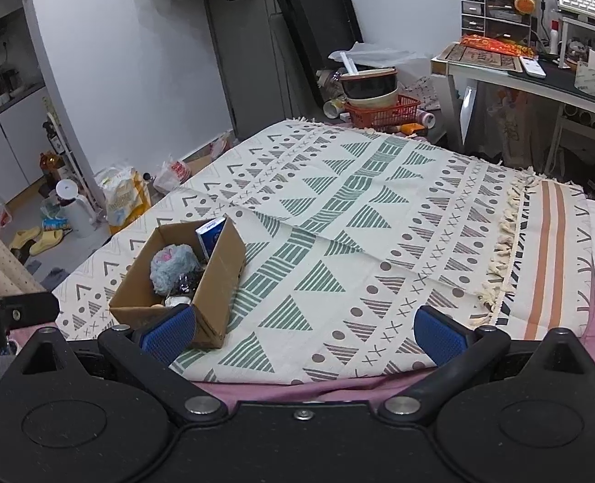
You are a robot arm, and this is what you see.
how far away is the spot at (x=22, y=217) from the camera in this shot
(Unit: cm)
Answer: ~183.2 cm
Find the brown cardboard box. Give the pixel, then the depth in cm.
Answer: (x=220, y=270), 48.3 cm
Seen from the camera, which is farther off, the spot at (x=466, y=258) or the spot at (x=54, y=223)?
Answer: the spot at (x=54, y=223)
